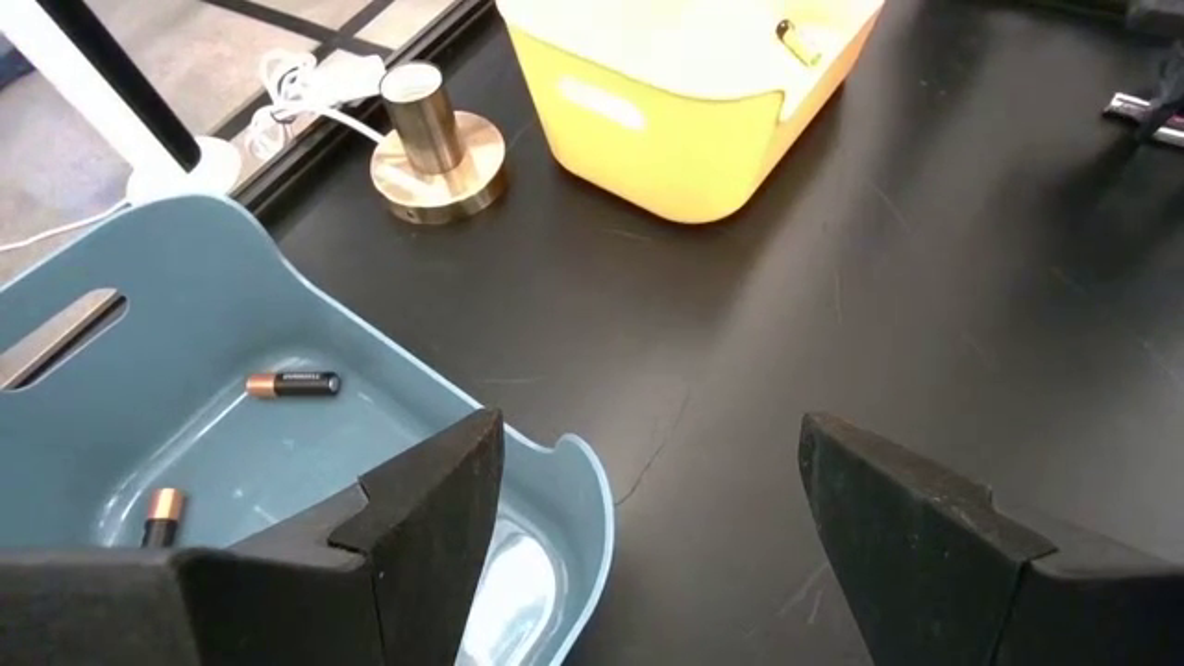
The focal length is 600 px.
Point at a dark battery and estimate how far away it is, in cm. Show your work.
Position in the image: (278, 385)
Edges: (246, 384), (339, 384)
Size in pixels = 339 - 246 = 93 px
Actual size ≈ 5.7 cm
Distance = focal length · actual size / size in pixels = 600 · 5.7 / 93 = 36.8 cm
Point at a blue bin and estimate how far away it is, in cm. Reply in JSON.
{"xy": [137, 419], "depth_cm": 33.3}
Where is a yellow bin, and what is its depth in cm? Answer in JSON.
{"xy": [676, 91], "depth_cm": 33.8}
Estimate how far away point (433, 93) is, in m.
0.408
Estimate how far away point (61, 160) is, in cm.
201.9
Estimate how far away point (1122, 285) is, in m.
0.391
